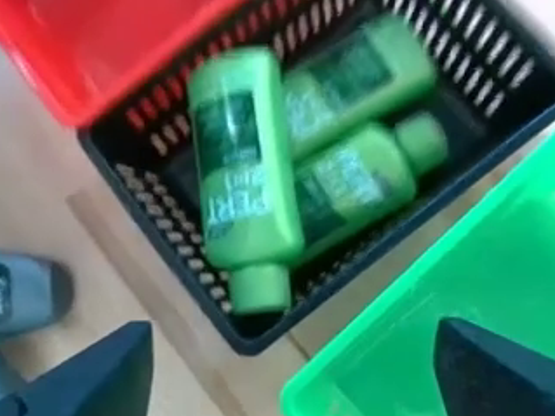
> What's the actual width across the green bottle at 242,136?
roughly 3.4 cm
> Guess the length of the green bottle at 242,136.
roughly 9.8 cm
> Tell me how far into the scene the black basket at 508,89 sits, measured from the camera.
roughly 22.3 cm
